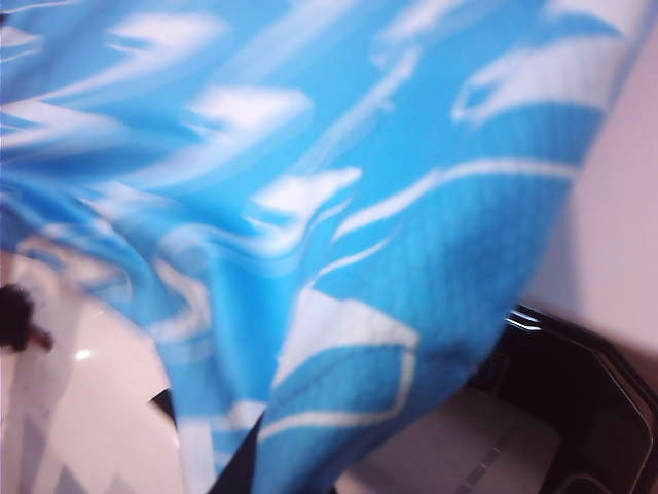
Query: Give me the range from the camera to pixel 619,317. Roughly is fine. Don't use digits.
Result: Eighteen centimetres
Query: Pixel 643,291 is how far from the camera? Roughly is fine. Don't use digits.
Result: Eighteen centimetres
